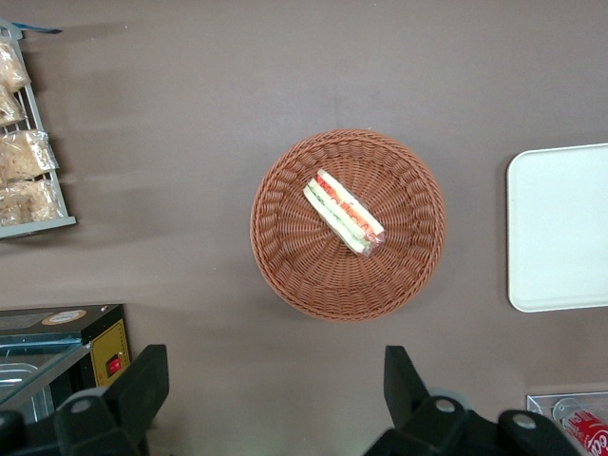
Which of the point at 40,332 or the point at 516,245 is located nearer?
the point at 40,332

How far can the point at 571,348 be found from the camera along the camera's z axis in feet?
2.053

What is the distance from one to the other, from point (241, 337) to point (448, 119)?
49.8 centimetres

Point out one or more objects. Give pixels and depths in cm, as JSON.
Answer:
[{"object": "round reddish-brown basket", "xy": [276, 256], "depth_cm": 59.3}, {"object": "sandwich", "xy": [343, 213], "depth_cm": 50.7}, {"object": "cream tray", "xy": [561, 229], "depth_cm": 59.3}]

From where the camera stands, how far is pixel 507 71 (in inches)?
22.02

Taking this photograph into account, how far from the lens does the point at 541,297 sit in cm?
61.1

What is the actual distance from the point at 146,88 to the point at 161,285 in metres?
0.323

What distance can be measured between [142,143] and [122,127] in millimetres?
42

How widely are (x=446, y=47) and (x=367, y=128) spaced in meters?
0.168

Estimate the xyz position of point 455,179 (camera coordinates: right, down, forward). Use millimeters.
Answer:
(238, -86, 588)

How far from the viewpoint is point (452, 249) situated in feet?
1.988

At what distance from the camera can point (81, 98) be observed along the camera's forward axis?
58.7 cm

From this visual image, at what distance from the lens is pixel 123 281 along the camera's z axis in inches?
24.96

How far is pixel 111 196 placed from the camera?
0.611 meters

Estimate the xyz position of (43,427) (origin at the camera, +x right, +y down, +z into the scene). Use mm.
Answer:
(-74, 55, 103)

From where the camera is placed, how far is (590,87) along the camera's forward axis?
0.559 metres

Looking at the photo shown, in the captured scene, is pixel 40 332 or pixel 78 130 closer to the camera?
pixel 40 332
